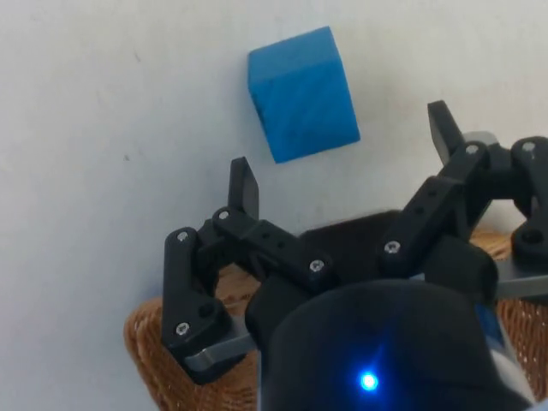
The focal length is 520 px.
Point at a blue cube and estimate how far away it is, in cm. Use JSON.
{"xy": [304, 93], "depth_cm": 26.1}
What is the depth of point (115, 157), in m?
0.344
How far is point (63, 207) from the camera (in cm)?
36.7
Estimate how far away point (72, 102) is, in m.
0.322
